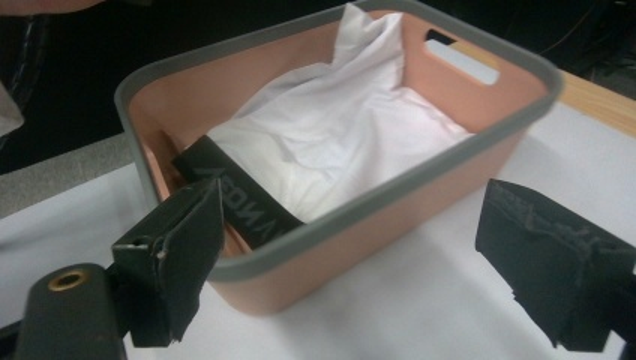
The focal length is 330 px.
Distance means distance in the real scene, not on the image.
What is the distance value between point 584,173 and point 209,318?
12.36 inches

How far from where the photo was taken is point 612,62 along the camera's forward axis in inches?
47.87

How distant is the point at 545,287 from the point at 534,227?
0.043 ft

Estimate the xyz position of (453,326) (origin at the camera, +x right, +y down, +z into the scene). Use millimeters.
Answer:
(83, 89, 198)

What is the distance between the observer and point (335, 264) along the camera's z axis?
200mm

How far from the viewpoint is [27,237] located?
0.256 m

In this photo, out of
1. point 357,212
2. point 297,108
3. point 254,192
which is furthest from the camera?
point 297,108

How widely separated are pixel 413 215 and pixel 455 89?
14.4 centimetres

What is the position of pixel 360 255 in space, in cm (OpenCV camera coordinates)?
(2.9, 5.0, 21.5)

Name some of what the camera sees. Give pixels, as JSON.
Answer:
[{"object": "black band", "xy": [240, 203]}]

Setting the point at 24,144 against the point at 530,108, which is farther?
the point at 24,144

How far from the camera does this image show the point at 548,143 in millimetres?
297

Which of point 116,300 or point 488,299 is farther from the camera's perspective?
point 488,299

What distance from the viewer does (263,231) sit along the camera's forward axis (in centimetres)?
21.9

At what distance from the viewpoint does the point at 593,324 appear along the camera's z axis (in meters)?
0.064

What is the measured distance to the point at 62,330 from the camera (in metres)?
0.048

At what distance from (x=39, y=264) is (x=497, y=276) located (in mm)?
327

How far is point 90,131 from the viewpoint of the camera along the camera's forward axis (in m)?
1.042
